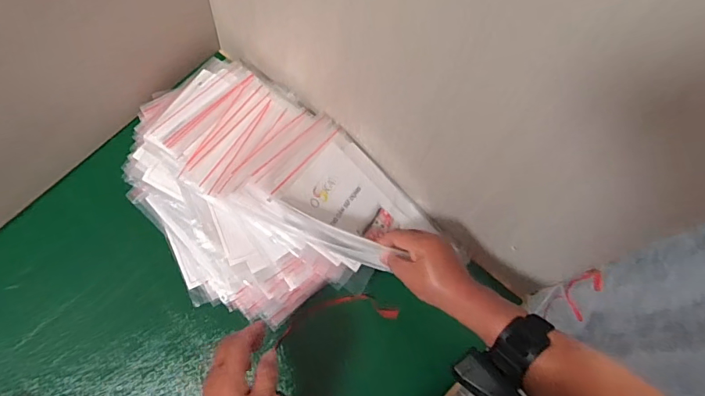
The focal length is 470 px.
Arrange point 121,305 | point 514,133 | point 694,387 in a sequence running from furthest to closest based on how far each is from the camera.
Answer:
point 694,387, point 121,305, point 514,133

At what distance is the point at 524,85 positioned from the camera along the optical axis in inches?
15.82

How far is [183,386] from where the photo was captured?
1.863ft

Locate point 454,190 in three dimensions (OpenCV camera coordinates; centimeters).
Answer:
(12.1, -0.8, 59.6)

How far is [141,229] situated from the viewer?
629mm

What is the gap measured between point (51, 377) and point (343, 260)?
40.3 centimetres

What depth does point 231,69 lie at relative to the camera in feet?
2.255

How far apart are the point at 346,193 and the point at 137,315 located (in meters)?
0.326

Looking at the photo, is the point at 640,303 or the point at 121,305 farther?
the point at 640,303

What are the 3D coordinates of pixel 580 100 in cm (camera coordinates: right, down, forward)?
(16.8, -7.3, 38.1)

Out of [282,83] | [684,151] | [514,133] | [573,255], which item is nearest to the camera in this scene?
[684,151]

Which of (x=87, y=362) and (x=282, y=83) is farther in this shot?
(x=282, y=83)

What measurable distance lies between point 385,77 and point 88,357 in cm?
51.1

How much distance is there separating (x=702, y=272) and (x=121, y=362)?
63.71 inches

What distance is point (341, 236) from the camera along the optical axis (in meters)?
0.556

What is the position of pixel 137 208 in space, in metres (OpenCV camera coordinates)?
(-0.306, 0.014, 0.632)

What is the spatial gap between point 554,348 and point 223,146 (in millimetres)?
449

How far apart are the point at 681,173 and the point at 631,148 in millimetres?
35

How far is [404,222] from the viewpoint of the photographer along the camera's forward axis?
2.148 feet

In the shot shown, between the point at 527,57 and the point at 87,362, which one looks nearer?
the point at 527,57

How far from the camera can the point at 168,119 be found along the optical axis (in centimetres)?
64.1

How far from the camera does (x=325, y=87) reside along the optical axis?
618mm

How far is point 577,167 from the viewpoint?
0.431 metres
